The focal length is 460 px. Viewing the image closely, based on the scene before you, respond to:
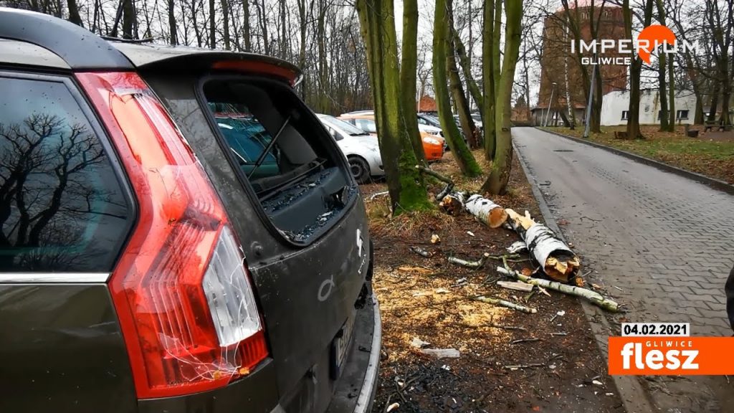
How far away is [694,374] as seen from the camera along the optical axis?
314 centimetres

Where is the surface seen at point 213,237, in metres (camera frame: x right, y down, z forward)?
(-0.42, 0.08, 1.24)

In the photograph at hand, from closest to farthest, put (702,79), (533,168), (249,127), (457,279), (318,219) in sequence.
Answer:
(318,219)
(249,127)
(457,279)
(533,168)
(702,79)

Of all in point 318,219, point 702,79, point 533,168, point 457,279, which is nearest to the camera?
point 318,219

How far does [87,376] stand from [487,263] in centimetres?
449

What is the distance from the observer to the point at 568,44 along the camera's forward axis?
96.4 feet

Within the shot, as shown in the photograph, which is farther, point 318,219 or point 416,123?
point 416,123

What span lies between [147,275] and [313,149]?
1.51 meters

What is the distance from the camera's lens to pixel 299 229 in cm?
172

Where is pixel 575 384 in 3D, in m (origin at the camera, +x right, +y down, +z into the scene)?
(1.36, 1.16, 2.99)

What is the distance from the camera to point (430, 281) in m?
4.70

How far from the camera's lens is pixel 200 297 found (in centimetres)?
118

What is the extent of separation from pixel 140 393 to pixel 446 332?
110 inches

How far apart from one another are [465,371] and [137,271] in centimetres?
252

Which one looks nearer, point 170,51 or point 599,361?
point 170,51

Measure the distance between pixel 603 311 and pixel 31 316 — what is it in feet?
13.6

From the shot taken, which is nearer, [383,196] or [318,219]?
[318,219]

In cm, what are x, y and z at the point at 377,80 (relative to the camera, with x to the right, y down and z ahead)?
(15, -185, 673)

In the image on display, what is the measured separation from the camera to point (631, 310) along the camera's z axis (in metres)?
4.05

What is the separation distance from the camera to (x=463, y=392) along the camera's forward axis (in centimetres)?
289

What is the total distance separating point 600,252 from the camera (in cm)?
574

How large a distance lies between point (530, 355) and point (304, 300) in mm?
2416

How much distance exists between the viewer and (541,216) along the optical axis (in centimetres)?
748
